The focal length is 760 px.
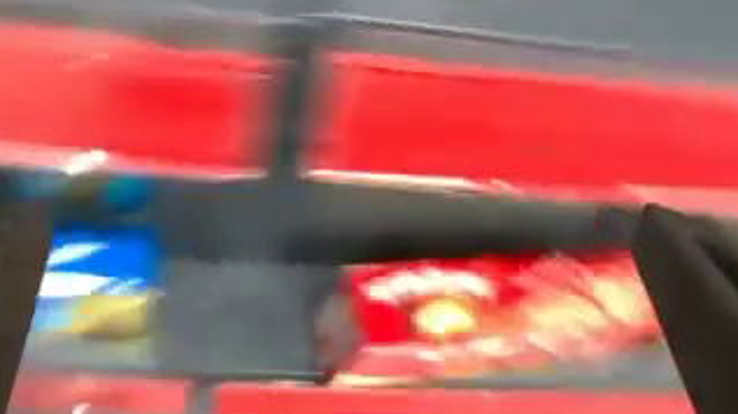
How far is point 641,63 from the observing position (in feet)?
0.829

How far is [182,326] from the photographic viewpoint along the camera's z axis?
0.582 m

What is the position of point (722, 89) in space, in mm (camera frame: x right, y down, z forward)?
(115, -38, 263)

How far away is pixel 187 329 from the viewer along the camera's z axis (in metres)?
0.581

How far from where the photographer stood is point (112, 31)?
0.687 feet

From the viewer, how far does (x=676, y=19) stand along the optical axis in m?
0.261

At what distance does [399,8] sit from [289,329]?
409 millimetres

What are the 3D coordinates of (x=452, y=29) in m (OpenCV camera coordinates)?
(0.024, -0.053, 0.233)

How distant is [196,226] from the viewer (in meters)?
0.637

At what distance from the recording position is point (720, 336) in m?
0.105

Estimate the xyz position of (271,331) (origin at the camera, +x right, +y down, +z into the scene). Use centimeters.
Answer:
(-7.8, 9.9, 59.5)

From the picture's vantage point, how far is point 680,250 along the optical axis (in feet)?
0.380

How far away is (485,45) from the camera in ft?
0.788
